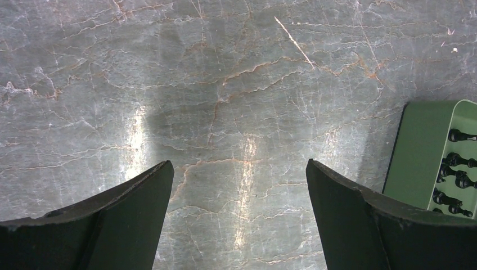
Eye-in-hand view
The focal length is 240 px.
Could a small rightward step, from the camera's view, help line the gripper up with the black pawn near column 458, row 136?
Yes
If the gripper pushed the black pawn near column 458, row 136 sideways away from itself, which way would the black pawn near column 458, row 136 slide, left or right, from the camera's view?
Right
